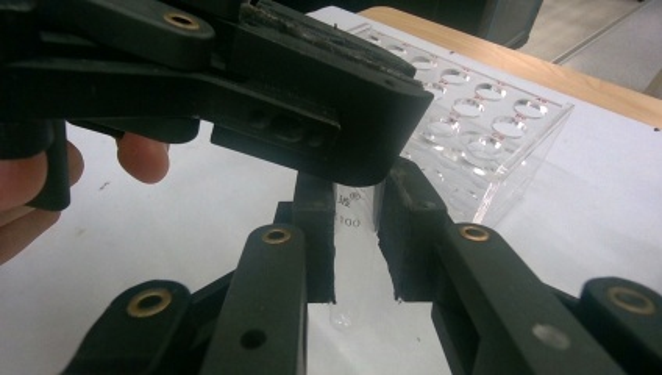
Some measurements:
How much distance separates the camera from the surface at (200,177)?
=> It's 25.0 cm away.
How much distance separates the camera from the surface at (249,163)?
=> It's 26.2 cm away.
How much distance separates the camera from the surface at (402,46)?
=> It's 24.0 cm away.
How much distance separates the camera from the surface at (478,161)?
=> It's 15.8 cm away.
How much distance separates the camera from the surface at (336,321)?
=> It's 17.5 cm away.
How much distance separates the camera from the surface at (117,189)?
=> It's 24.1 cm away.
